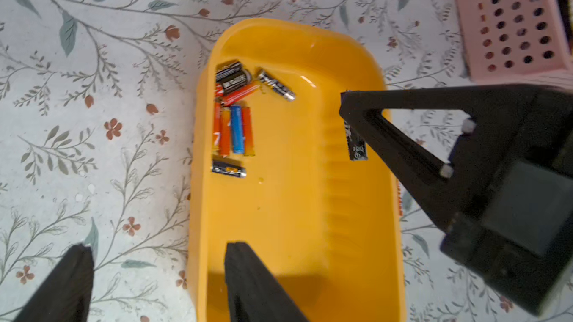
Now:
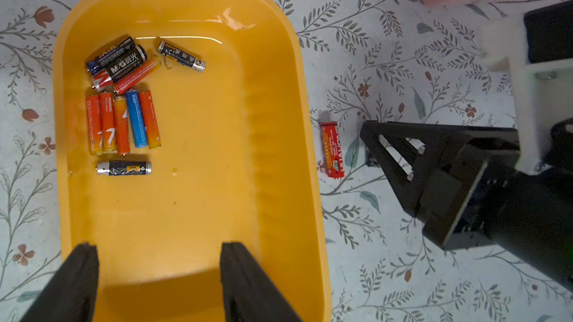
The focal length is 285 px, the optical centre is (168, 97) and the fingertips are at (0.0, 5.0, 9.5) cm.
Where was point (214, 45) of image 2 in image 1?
[303, 81]
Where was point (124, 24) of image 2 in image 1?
[240, 50]
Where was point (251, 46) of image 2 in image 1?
[333, 88]
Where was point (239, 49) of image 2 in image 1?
[323, 89]
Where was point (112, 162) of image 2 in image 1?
[214, 161]
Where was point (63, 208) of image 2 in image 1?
[196, 195]
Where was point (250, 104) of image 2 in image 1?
[328, 136]
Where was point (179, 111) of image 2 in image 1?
[270, 130]
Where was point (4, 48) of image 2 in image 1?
[140, 51]
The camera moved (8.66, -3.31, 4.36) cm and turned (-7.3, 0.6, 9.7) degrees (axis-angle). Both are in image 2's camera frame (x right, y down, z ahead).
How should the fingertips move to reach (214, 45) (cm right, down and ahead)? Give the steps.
Same point in image 1: (303, 81)
Lens distortion: small
With the camera's turn undone = (303, 81) rotated by (7.3, -0.6, -9.7) degrees = (294, 22)
Disparity in x = 294 - 214 = 80 px
Pixels from centre = 294 - 168 = 126 px
Depth = (focal length × move right - pixels from centre × move ahead) / disparity = (285 × 8.66 - 126 × 4.36) / 80 = (2468.1 - 549.36) / 80 = 1918.74 / 80 = 24.0 cm
Right of the camera ≈ 3.9 cm
Down from the camera ≈ -4.1 cm
Offset = (right, down, depth) - fingertips = (3.9, -4.1, 24.0) - (0.0, 5.0, 9.5) = (3.9, -9.1, 14.5) cm
Would the fingertips close on that exact spot? no
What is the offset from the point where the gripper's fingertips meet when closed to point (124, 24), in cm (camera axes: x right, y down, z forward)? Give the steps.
Same point in image 1: (240, 50)
Lens distortion: small
With the camera's turn undone = (240, 50) rotated by (7.3, -0.6, -9.7) degrees = (227, 0)
Disparity in x = 227 - 124 = 103 px
Pixels from centre = 227 - 168 = 59 px
Depth = (focal length × move right - pixels from centre × move ahead) / disparity = (285 × 8.66 - 59 × 4.36) / 103 = (2468.1 - 257.24) / 103 = 2210.86 / 103 = 21.5 cm
Right of the camera ≈ -3.3 cm
Down from the camera ≈ -5.2 cm
Offset = (right, down, depth) - fingertips = (-3.3, -5.2, 21.5) - (0.0, 5.0, 9.5) = (-3.3, -10.2, 12.0) cm
Would the fingertips close on that exact spot? no
